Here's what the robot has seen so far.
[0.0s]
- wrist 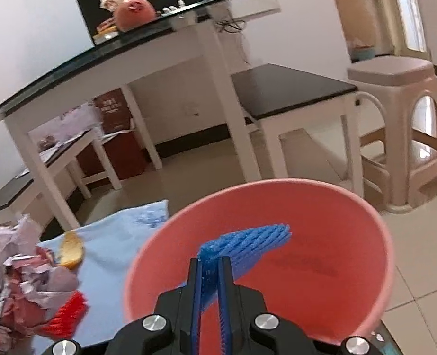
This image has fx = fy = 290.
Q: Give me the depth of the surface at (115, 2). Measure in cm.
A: 115.1
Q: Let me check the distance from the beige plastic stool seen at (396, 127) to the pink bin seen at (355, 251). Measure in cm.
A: 69.9
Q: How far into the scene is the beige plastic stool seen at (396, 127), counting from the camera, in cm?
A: 76.4
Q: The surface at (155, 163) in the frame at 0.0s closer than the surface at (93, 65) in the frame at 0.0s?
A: No
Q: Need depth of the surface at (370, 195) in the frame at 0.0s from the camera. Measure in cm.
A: 97.0
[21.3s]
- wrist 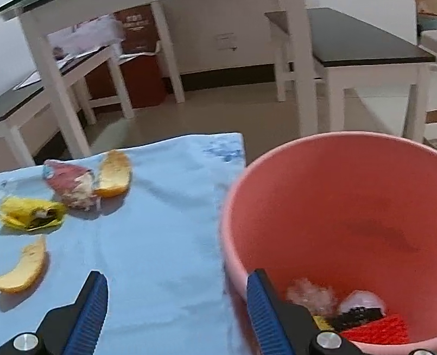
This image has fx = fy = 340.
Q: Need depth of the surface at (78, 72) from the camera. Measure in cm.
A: 127.8
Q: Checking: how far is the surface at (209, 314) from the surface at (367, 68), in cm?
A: 69.1
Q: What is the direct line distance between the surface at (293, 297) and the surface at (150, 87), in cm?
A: 166.2
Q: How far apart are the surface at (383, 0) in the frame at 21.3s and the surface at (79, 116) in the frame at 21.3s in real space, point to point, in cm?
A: 184.6
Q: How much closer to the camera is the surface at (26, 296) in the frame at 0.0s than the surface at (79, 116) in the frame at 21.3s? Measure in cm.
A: 164.8
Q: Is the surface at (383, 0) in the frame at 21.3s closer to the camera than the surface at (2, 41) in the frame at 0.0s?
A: No
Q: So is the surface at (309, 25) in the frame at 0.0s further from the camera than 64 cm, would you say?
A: Yes
